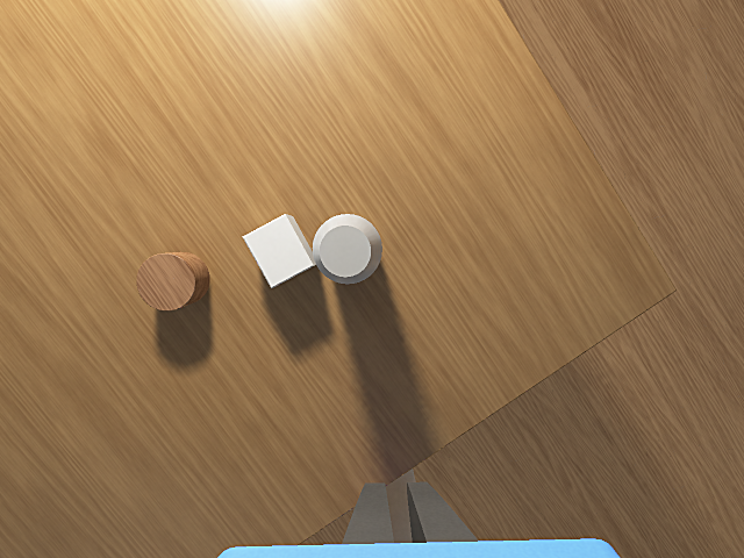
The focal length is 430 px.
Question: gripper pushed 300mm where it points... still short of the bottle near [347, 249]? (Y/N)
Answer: N

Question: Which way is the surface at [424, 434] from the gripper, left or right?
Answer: right

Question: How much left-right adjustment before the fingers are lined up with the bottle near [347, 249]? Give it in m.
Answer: left: 0.020m

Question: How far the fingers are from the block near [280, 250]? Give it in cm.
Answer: 24.7cm

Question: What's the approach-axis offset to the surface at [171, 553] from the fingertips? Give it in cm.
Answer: 25.8cm

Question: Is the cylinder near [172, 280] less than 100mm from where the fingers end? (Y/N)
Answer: N

